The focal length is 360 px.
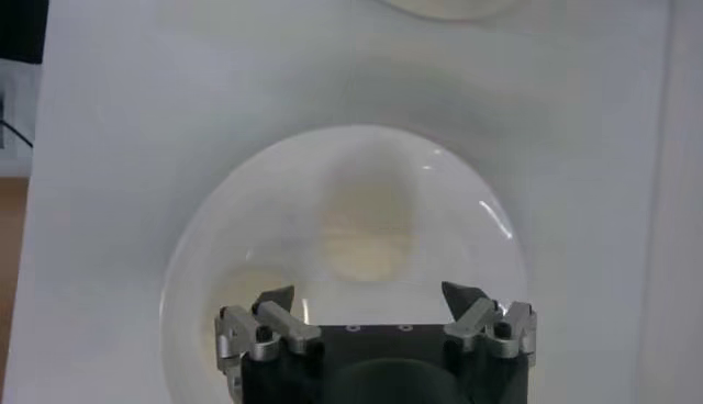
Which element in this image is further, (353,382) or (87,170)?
(87,170)

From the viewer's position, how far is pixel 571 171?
14.66 inches

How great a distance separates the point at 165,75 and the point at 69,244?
0.478 ft

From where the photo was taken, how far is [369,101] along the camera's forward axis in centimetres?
32.0

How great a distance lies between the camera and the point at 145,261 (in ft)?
0.911

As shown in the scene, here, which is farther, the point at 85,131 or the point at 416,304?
the point at 416,304

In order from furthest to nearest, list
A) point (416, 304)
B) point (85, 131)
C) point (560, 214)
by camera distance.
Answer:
point (560, 214)
point (416, 304)
point (85, 131)

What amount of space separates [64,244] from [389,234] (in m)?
0.252

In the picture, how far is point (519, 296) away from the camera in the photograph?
331mm

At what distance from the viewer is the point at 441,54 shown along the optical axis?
336mm

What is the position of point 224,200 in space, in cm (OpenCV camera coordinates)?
(-9.6, -0.6, 26.7)

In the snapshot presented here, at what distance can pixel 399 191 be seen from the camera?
0.315 metres

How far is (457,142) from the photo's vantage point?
34.1 centimetres

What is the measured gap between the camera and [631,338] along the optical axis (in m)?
0.395

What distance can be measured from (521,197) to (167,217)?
322mm

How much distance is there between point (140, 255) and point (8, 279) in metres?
0.918

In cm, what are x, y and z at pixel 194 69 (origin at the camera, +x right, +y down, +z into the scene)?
(-12.6, -11.0, 28.6)
